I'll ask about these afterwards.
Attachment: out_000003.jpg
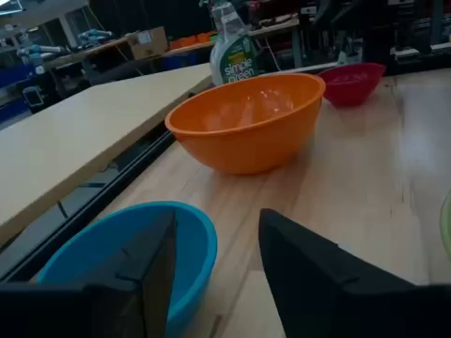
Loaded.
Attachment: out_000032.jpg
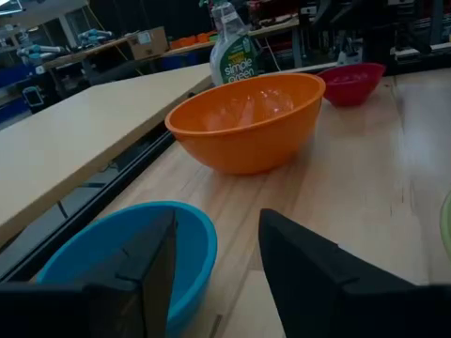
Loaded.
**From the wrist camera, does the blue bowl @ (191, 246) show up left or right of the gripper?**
left

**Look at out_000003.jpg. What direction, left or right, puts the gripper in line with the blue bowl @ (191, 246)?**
left

